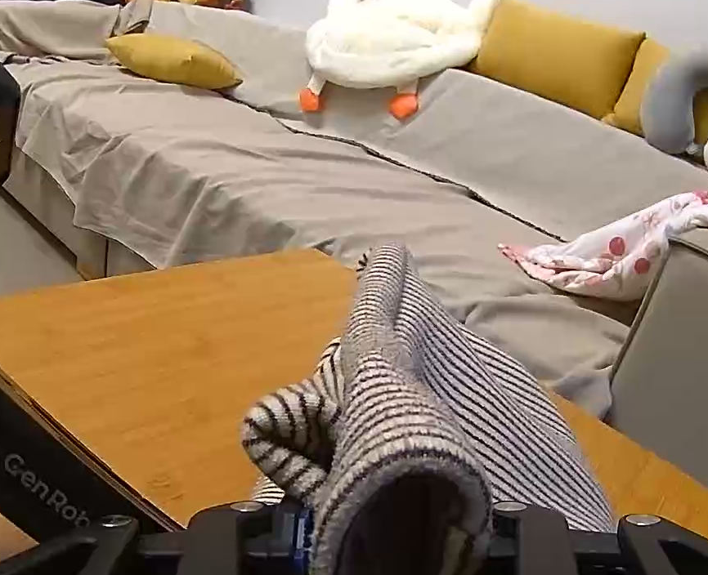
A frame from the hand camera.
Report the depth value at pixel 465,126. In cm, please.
141.5 cm
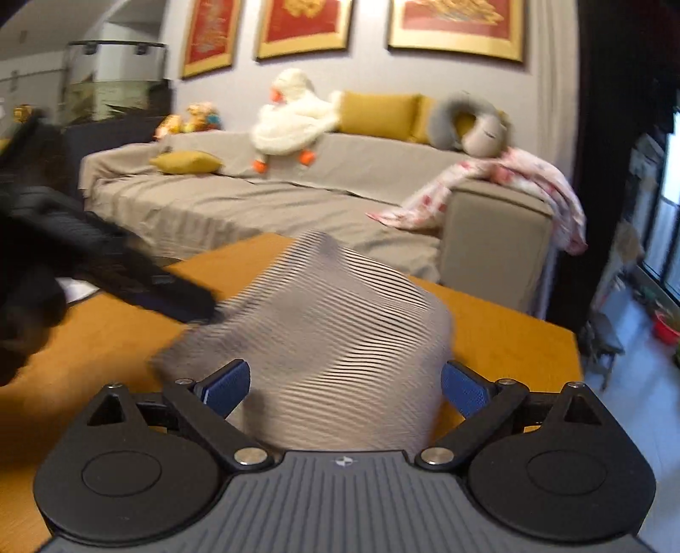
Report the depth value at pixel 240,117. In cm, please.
183.7 cm
